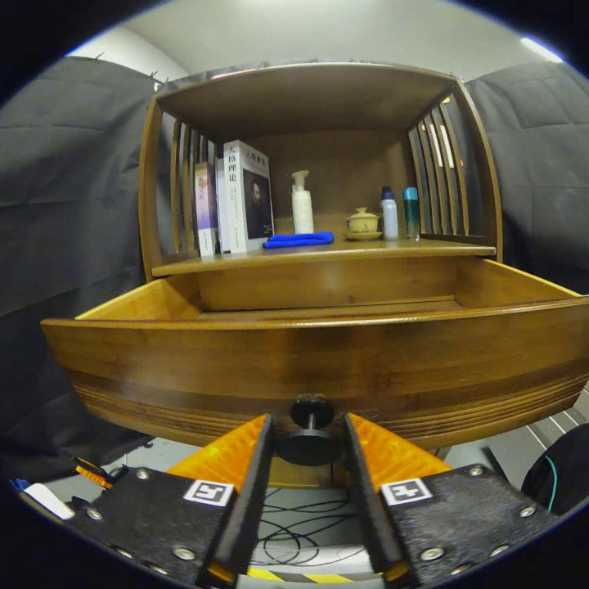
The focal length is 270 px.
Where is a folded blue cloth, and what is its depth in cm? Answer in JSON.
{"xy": [299, 240], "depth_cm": 54.4}
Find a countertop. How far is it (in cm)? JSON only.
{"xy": [447, 248], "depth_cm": 33.5}
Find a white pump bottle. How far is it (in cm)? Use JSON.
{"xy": [302, 204], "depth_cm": 55.3}
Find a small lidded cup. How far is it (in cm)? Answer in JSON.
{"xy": [362, 222], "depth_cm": 54.0}
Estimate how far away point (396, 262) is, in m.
0.436
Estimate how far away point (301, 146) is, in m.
0.593
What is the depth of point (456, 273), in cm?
42.8
